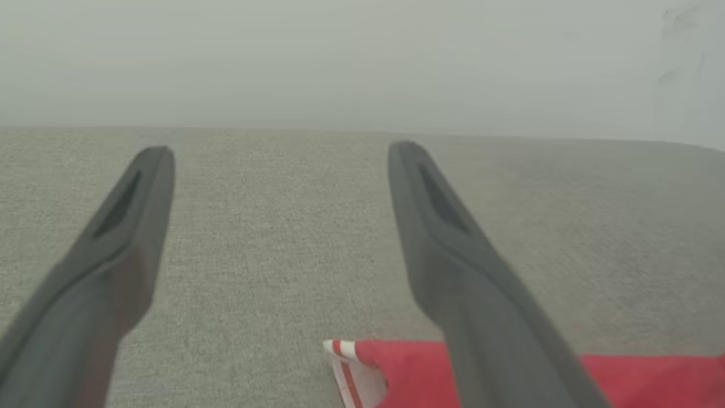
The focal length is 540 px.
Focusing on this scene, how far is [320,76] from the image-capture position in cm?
66.9

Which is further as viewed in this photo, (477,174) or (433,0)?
(433,0)

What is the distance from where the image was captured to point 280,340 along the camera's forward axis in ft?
0.967

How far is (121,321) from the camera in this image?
77mm

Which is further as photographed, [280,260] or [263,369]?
[280,260]

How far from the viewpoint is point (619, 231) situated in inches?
17.81

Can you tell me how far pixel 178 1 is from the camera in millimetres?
559

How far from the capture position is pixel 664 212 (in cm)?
49.8

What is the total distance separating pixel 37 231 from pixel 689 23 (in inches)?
34.72

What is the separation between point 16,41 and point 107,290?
0.599m

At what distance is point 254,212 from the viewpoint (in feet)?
1.234

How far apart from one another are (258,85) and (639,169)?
42.4cm

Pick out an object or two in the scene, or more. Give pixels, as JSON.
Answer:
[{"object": "garment", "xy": [661, 404]}]

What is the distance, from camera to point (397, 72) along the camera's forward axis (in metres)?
0.701

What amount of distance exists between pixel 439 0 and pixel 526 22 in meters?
0.136

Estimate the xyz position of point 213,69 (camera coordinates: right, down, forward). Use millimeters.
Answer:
(-177, -161, 618)

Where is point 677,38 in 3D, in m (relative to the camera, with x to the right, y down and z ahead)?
(0.466, -0.247, 0.816)

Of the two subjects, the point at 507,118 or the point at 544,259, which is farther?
the point at 507,118
